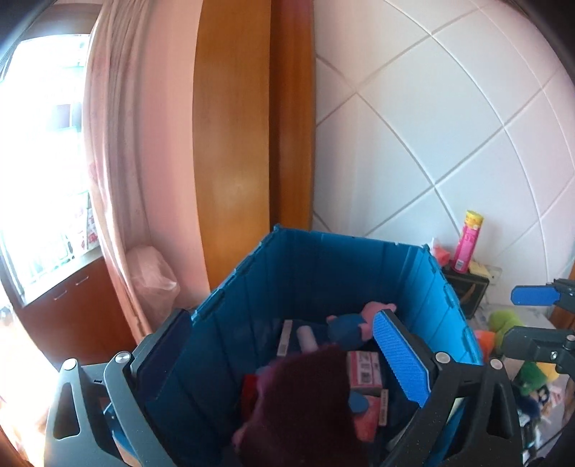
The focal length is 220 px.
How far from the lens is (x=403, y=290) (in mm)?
532

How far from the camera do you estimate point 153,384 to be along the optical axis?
6.4cm

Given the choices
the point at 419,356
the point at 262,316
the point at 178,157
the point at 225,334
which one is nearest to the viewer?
the point at 419,356

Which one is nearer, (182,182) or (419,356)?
(419,356)

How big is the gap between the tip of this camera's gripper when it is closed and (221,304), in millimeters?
210

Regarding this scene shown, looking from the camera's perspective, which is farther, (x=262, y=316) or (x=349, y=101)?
(x=349, y=101)

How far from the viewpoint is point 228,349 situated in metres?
0.33

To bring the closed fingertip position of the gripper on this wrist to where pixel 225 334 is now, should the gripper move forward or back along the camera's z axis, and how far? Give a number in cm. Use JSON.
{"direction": "forward", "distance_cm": 19.0}

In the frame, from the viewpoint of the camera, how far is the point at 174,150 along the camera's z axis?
94.1cm

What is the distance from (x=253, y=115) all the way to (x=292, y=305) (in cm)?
58.8

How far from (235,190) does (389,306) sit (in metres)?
0.59

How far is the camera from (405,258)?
51.8 cm

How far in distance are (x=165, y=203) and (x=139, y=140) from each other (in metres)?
0.44

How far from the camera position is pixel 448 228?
650mm

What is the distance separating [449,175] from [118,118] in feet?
4.99

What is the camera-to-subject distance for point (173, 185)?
1.02 m

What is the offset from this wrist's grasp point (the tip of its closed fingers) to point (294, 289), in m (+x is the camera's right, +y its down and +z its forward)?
(0.033, 0.091, 0.500)

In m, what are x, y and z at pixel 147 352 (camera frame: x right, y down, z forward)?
(-0.054, 0.043, 0.069)

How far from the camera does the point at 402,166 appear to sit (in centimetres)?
63.9

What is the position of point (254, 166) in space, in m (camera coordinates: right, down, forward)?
(-0.089, -0.246, 0.657)

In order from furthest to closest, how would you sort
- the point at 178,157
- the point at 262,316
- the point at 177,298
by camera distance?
the point at 177,298 → the point at 178,157 → the point at 262,316

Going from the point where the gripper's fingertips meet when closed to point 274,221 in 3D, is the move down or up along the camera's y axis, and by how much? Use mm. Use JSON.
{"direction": "up", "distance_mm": 115}

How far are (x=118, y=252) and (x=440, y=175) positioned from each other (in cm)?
139.5

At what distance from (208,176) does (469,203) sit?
37.59 inches

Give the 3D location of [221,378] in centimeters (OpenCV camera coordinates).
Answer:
(-10.0, 21.3, 30.1)

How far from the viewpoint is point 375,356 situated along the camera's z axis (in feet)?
1.56

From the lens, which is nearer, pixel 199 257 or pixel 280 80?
pixel 280 80
